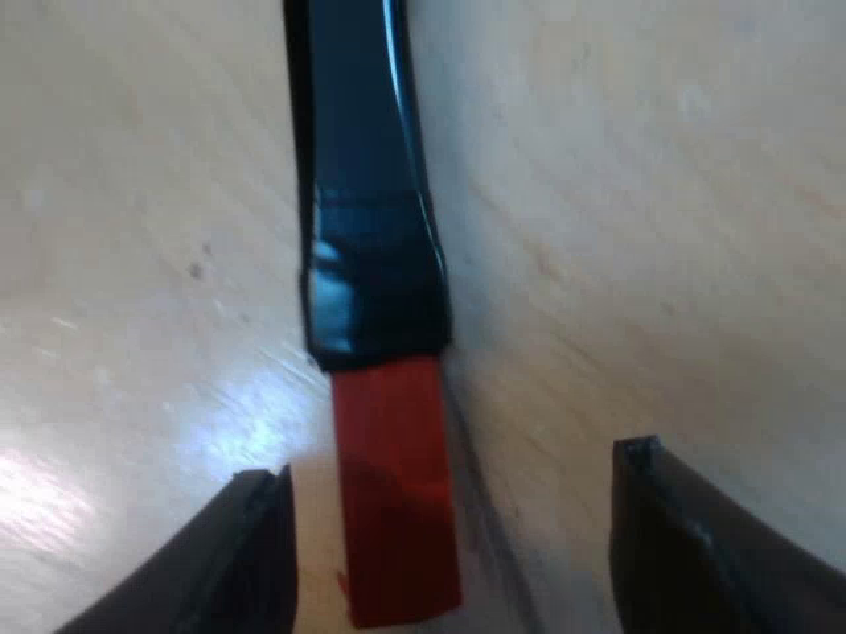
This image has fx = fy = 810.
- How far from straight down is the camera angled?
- About 8 deg
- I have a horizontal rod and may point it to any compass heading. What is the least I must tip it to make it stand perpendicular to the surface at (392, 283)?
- About 81 deg
